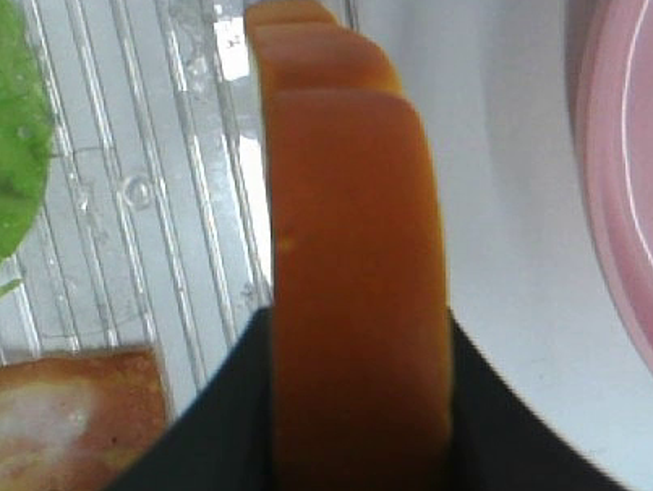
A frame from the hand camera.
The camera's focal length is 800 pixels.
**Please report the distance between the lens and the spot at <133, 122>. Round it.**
The depth is 0.21 m.

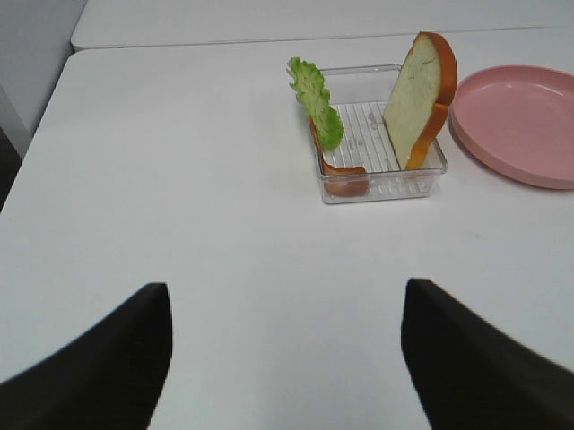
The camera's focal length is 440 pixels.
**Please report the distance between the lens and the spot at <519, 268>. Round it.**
The depth is 0.44 m.

